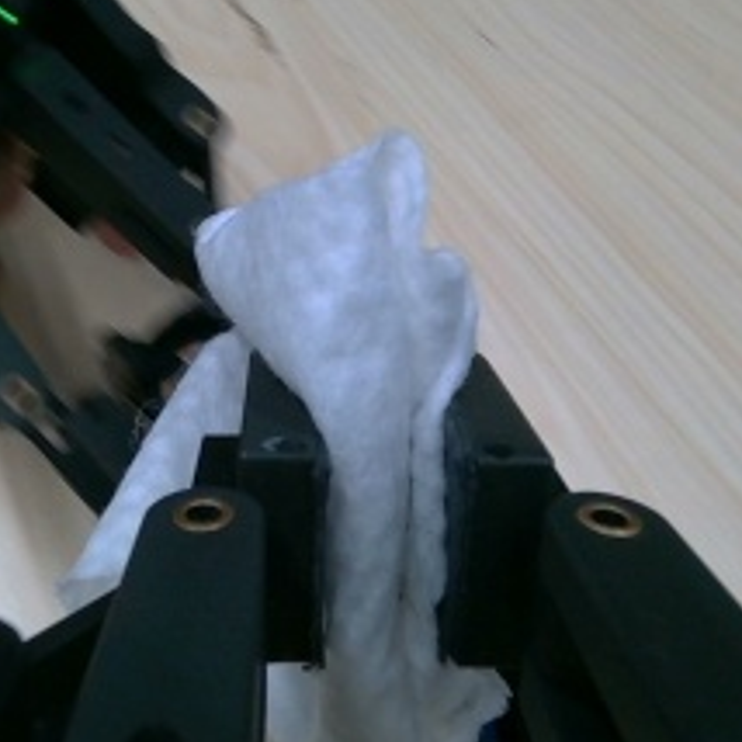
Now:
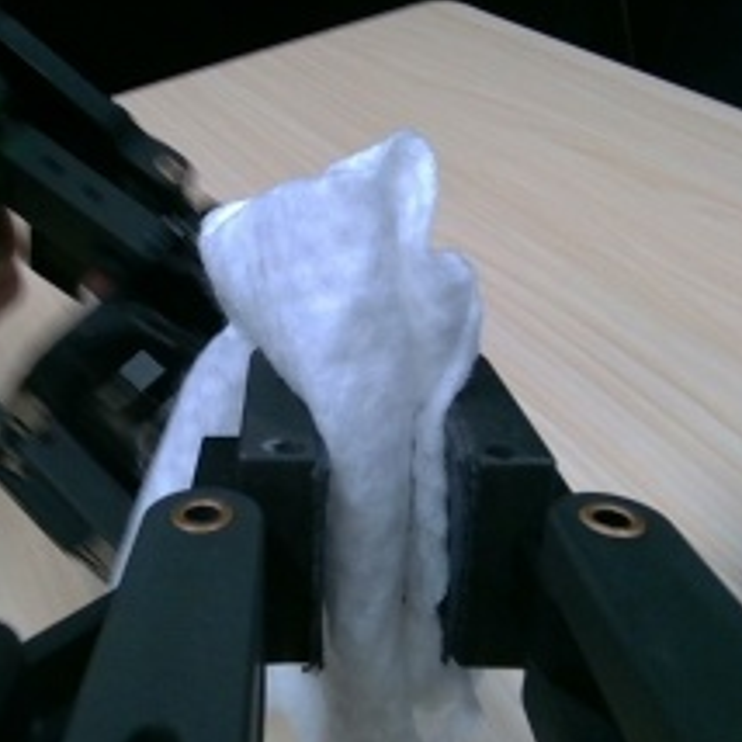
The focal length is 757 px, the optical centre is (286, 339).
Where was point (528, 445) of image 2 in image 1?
on the gripper
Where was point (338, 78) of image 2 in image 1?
out of view
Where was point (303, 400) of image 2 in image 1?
moved
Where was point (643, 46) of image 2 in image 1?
out of view
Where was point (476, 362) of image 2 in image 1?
on the gripper
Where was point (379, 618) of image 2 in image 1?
moved
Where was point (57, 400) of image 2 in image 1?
moved
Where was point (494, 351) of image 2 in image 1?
[641, 244]
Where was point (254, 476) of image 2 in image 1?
on the gripper
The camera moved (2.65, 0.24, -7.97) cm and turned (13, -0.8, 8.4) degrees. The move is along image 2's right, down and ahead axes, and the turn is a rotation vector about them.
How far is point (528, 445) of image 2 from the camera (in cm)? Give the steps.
Match in image 1: it moves with the camera, so can't triangulate
Depth by eye ≈ 7.6 cm
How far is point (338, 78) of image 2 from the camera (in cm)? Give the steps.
Match in image 1: out of view, so can't triangulate
Depth by eye ≈ 52.7 cm
